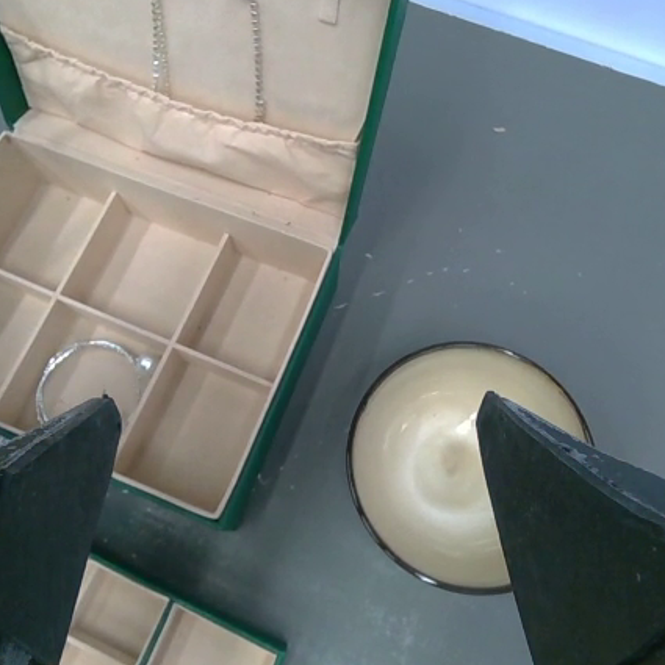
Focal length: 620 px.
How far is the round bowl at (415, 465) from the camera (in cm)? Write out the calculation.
Real size: about 12.9 cm
Edge pixels: (397, 564), (513, 353)
Size in pixels = sqrt((513 - 397)^2 + (564 - 353)^2) = 241 px
Depth = focal length * real size / size in pixels = 620 * 12.9 / 241 = 33.2 cm
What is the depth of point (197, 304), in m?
0.382
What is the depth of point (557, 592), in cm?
10.5
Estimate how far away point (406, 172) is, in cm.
44.9
